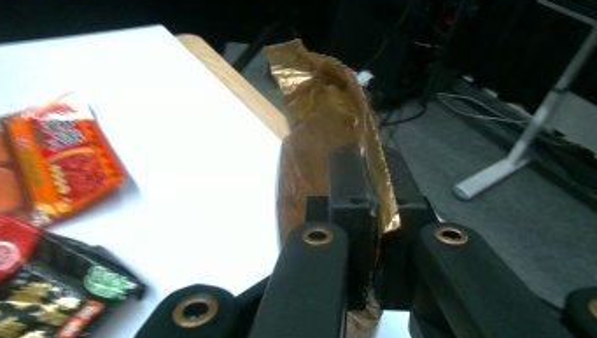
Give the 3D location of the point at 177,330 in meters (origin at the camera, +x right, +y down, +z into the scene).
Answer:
(-0.017, 0.023, 0.055)

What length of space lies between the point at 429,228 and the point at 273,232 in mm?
338

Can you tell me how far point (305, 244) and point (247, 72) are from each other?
1804 millimetres

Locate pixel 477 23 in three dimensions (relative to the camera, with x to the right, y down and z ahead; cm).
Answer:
(93.3, -75.9, 190.1)

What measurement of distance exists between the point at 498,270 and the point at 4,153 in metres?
0.49

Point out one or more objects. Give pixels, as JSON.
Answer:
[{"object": "packet", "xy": [321, 114]}]

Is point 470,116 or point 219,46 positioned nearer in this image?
point 219,46

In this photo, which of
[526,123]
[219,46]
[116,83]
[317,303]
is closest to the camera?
[317,303]

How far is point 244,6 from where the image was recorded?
1574 mm

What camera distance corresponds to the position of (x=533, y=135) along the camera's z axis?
4.706ft

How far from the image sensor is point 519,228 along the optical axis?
1.34m

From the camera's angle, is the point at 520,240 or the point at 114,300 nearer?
the point at 114,300

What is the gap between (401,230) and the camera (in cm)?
8.0

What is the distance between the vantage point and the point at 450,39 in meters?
1.42

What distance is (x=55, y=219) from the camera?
0.37m

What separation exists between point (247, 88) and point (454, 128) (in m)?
1.40

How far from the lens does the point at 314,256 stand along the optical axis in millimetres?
67

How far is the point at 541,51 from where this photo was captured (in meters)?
1.71
